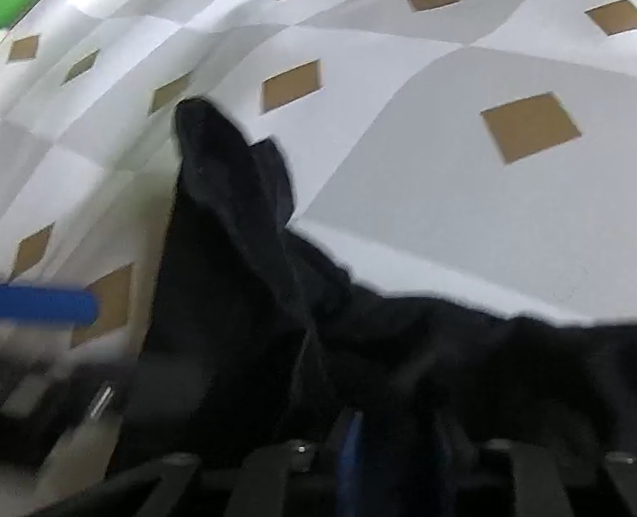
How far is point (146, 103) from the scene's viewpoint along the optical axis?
0.478 metres

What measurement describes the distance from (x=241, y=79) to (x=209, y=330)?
255 millimetres

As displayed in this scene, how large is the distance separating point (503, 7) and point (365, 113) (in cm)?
19.7

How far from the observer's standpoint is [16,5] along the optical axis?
0.631m

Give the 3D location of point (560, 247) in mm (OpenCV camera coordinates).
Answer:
(100, -5, 210)

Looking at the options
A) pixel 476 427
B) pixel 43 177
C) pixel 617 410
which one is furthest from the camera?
pixel 43 177

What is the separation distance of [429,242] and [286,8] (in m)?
0.369

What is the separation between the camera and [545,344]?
0.156m

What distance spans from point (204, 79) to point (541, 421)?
15.35 inches

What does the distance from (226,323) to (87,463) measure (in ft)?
0.378

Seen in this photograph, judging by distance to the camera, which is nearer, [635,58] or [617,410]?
[617,410]

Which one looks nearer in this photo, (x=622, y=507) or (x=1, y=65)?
(x=622, y=507)

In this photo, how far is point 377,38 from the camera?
382mm

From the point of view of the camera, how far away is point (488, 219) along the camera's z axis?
0.232 metres

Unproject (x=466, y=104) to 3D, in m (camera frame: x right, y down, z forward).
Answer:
(0.079, -0.086, 0.282)

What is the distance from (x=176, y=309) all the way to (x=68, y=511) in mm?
145

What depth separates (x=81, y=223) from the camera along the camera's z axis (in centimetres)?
38.5

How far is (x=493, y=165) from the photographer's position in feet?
0.816

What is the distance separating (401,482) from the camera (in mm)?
169

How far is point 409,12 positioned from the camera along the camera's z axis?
437 mm

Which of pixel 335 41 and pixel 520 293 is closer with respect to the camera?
pixel 520 293

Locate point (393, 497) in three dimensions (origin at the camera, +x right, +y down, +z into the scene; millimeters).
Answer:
(24, 80, 167)

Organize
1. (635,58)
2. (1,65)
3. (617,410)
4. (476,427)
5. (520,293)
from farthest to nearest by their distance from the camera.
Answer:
(1,65)
(635,58)
(520,293)
(476,427)
(617,410)
